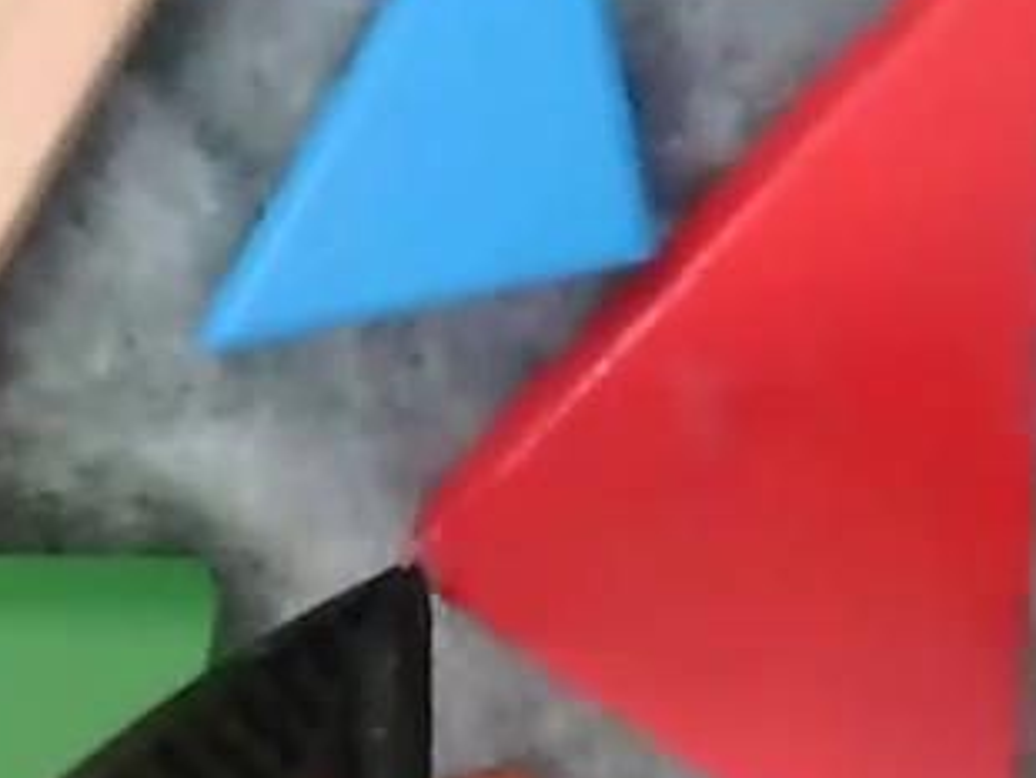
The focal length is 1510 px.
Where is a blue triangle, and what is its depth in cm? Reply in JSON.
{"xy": [442, 118], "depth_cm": 10.1}
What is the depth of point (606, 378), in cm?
11.0
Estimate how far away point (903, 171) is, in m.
0.103
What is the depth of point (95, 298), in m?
0.115
